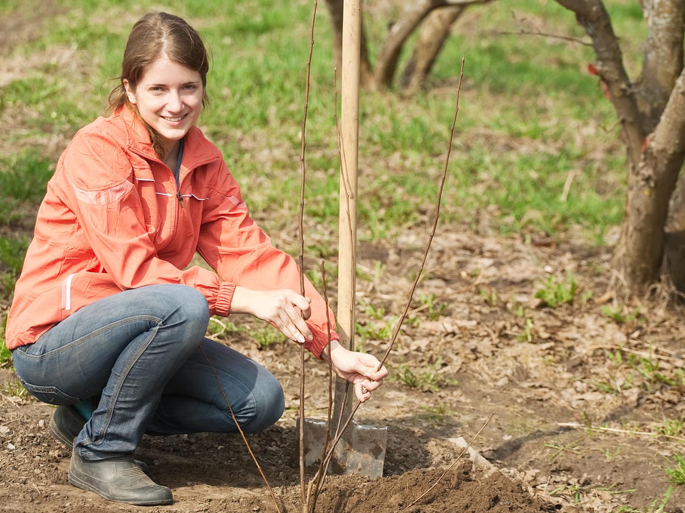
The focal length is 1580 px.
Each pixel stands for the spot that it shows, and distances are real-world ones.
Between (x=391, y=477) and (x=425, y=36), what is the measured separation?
9.98 meters

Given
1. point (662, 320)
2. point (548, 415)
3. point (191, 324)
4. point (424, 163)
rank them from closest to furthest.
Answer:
point (191, 324)
point (548, 415)
point (662, 320)
point (424, 163)

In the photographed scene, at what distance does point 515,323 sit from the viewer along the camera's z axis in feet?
27.8

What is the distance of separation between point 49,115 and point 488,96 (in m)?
4.65

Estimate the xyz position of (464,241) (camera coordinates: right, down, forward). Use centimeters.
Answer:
(79, -10, 1031)

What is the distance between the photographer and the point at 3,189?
31.8 feet

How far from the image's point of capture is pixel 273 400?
535cm

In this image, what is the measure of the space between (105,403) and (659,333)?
439cm

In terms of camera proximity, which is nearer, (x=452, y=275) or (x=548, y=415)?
(x=548, y=415)

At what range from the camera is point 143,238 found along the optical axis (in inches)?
182

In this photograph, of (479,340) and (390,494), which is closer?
(390,494)

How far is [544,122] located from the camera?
47.2 ft

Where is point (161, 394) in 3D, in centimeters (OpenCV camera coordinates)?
(-60, 46, 527)

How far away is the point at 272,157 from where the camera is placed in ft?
38.6

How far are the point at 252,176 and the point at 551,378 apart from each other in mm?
4097

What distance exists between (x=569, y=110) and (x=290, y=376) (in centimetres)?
820

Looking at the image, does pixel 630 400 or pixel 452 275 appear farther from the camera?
pixel 452 275

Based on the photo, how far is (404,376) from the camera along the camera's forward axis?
7367 millimetres

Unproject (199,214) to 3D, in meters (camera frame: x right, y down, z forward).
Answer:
(-0.47, -0.14, 5.20)

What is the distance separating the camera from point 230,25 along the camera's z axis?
16906 millimetres

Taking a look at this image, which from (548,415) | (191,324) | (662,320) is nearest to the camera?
(191,324)

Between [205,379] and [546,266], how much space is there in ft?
15.9

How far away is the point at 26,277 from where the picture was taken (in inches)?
190
